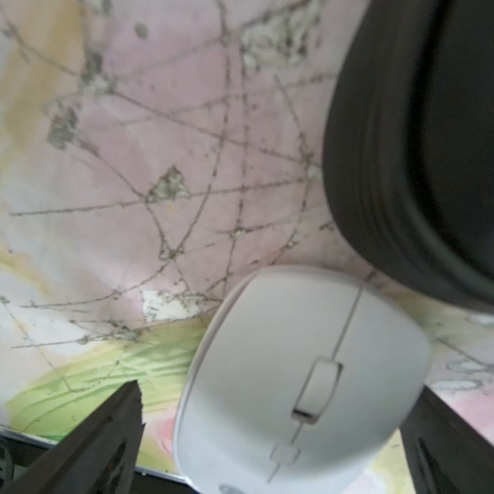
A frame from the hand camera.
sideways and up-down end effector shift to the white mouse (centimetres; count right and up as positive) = (+0.8, +3.5)
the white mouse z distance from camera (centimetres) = 6.3
